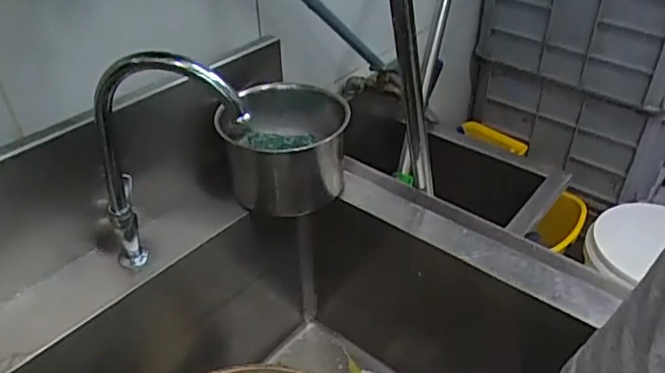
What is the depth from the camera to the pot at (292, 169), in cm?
82.0
